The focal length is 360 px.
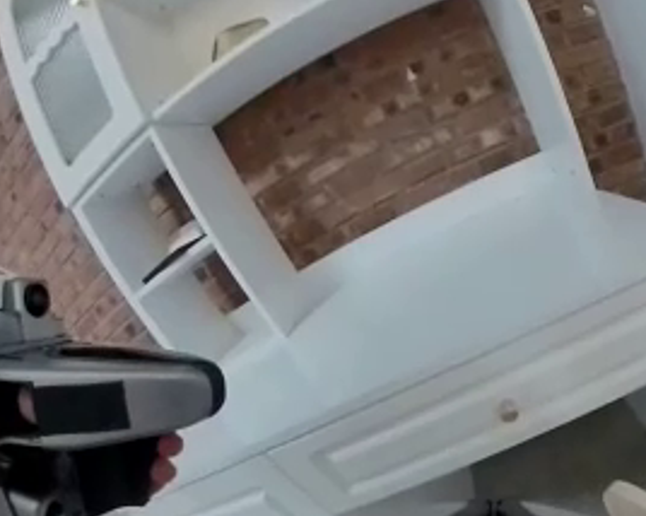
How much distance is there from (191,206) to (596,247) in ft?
2.417

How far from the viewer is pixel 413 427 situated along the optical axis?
0.391 m

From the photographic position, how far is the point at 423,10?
2.840 ft

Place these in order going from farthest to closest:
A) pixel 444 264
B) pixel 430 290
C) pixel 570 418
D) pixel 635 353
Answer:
pixel 444 264 → pixel 430 290 → pixel 570 418 → pixel 635 353

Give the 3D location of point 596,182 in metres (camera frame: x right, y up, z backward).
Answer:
(0.749, 0.255, -0.839)

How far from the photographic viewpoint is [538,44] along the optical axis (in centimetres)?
54.2

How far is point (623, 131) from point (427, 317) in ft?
2.839

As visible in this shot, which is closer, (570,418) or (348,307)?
(570,418)

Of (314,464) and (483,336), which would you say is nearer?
(483,336)

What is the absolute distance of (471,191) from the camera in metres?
0.855

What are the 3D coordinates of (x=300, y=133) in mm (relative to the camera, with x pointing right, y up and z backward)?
(-72, 330, -1028)

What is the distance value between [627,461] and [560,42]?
3.981 ft

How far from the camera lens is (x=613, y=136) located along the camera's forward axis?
0.789m

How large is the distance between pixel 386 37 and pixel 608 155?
694mm

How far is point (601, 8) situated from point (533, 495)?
1.441 m

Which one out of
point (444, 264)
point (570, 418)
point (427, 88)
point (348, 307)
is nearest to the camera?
point (570, 418)

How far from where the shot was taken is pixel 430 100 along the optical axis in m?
0.917

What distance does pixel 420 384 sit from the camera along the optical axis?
372 millimetres

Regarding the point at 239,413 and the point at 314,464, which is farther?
the point at 239,413

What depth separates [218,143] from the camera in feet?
3.229

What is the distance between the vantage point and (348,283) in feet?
3.087

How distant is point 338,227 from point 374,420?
721 millimetres

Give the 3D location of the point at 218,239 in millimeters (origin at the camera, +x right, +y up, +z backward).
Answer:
(-213, 38, -801)
